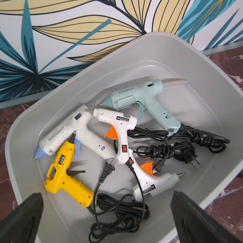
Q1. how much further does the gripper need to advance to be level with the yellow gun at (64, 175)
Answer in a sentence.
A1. The approach depth from the fingertips to the yellow gun at (64, 175) is about 15.3 cm.

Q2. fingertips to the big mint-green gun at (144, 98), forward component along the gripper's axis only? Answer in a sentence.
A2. For the fingertips to be even with the big mint-green gun at (144, 98), the arm must advance 25.7 cm.

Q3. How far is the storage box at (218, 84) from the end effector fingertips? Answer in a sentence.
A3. The distance separating the storage box at (218, 84) from the fingertips is 35.0 cm.

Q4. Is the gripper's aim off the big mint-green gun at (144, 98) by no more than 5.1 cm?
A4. nope

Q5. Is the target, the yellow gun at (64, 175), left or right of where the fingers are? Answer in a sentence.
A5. Measured against the claw, the yellow gun at (64, 175) lies left.

